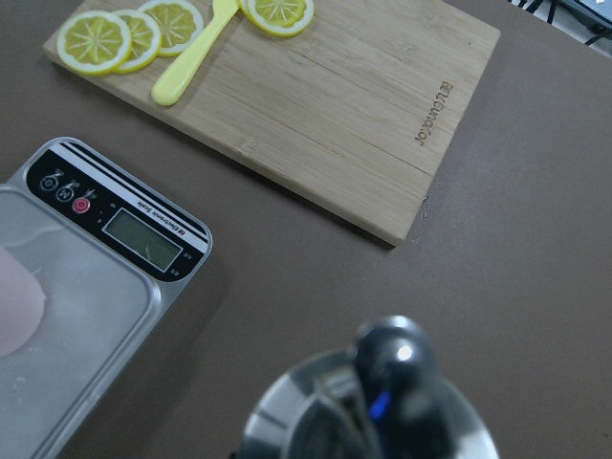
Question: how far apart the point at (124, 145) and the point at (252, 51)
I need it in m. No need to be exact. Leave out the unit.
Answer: 0.13

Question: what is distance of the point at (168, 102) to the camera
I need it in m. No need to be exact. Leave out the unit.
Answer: 0.34

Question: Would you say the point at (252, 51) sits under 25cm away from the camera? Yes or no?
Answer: no

